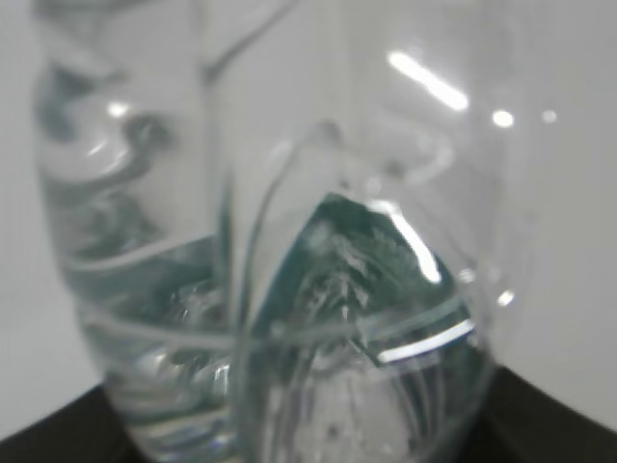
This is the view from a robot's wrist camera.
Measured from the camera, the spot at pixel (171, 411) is 0.081 meters away.
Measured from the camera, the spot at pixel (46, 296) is 0.287 meters away.
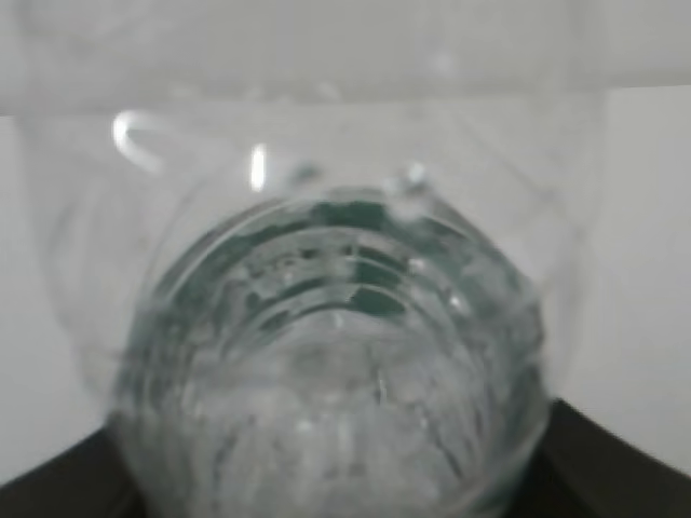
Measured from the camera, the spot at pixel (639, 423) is 0.142 meters away.
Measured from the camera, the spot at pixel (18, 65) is 0.405 meters away.
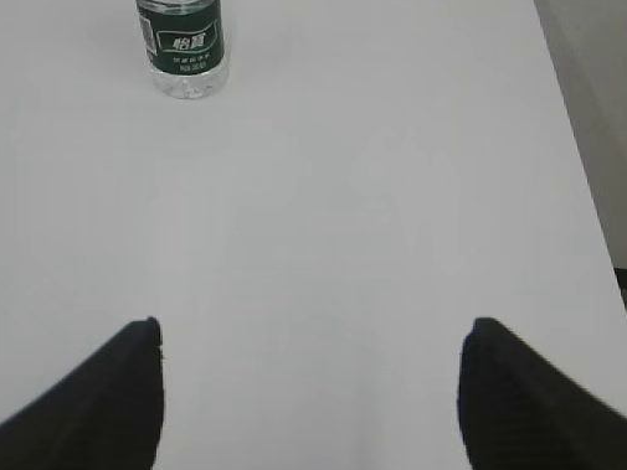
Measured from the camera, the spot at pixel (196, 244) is 0.390 meters away.
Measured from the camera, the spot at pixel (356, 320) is 0.366 meters away.
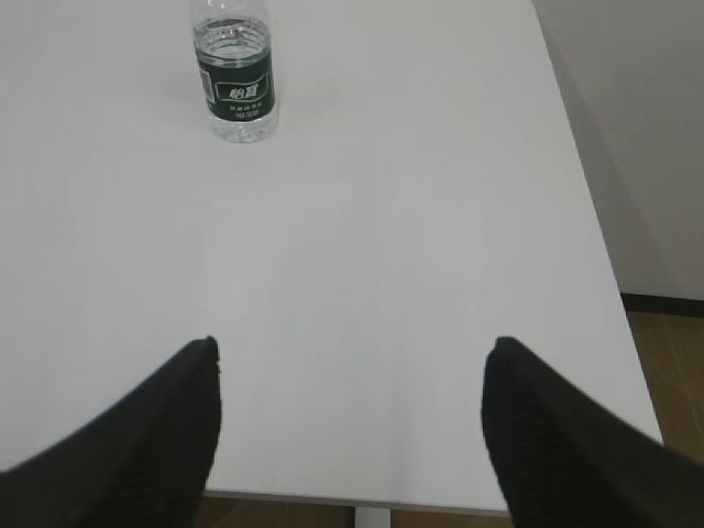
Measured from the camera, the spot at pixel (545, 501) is 0.088 meters away.
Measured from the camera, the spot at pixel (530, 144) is 0.498 meters away.
